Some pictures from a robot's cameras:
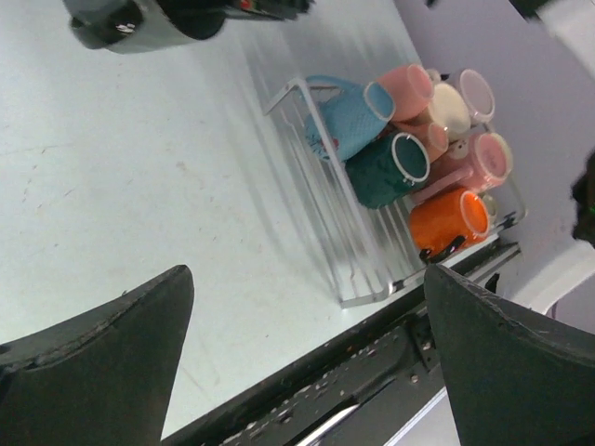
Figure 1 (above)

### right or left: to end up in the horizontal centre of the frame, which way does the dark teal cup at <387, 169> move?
left

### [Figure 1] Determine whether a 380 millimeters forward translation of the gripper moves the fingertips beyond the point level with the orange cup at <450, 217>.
Yes.

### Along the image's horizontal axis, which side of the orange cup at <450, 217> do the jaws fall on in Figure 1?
left

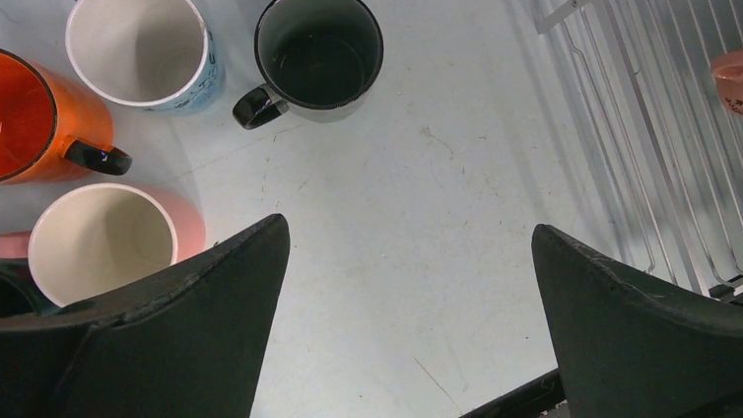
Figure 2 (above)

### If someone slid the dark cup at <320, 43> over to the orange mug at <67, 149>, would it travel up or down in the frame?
down

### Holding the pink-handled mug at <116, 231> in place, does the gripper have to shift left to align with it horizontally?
Yes.

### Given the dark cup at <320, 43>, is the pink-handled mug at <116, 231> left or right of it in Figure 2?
left

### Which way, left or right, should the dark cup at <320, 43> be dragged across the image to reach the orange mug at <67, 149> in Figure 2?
left

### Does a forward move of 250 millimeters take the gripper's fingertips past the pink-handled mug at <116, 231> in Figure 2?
Yes.

